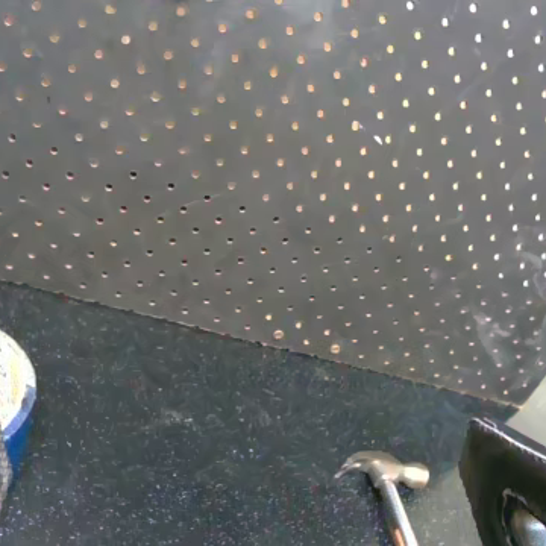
For the hammer located at (378, 463), give the up-or-down offset from the gripper's boresight in the wrist image. Measure in centimeters. A rough figure will do. Digits only. Positive means down.
+18
Find the distance between the pegboard located at (361, 182) and the camera. Measure in centimeters. A rough figure will do. Digits only.
34
Say whether the arm needs to shift left or right to align with the pegboard located at (361, 182).
right
Is it a move to the right to line the TCP up with the hammer located at (378, 463)? (Y/N)
Y.
Compute the distance along the gripper's forward axis from the finger tips to the hammer located at (378, 463). Measure in centimeters. A rough figure will do. Digits only.
15
